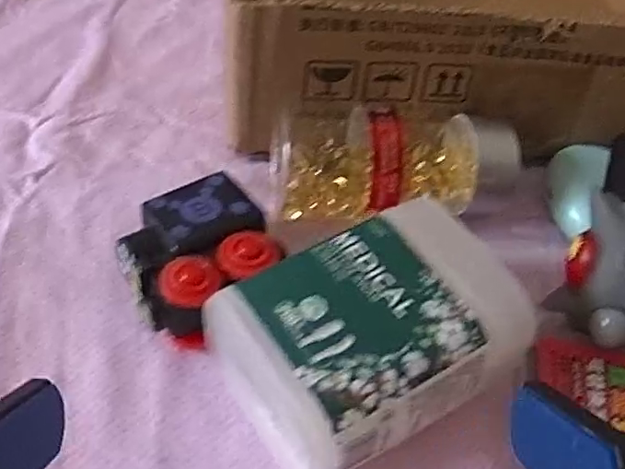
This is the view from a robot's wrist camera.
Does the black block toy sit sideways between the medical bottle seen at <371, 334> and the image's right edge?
no
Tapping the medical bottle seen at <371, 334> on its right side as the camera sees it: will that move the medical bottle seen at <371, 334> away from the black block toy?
no
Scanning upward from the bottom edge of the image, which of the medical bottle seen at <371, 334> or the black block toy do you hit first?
the medical bottle
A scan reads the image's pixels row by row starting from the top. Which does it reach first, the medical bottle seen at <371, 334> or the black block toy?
the black block toy
